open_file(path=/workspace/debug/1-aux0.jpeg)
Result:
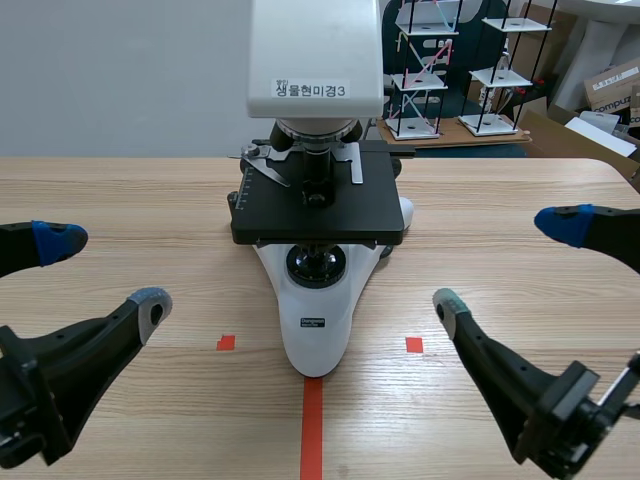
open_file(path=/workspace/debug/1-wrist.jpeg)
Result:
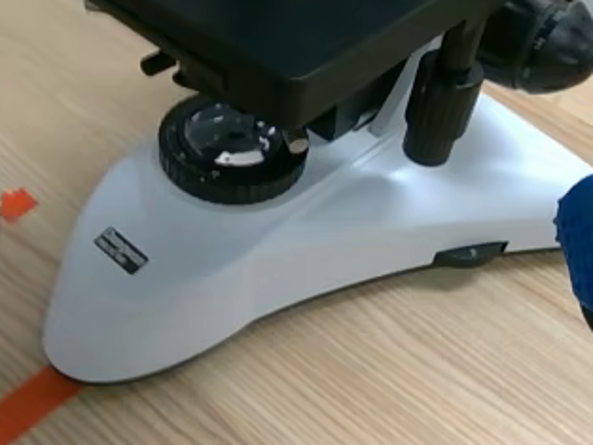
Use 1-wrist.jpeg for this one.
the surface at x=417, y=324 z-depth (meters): 0.370
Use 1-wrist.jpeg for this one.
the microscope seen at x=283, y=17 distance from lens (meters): 0.205
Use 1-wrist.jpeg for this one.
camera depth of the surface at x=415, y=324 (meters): 0.369
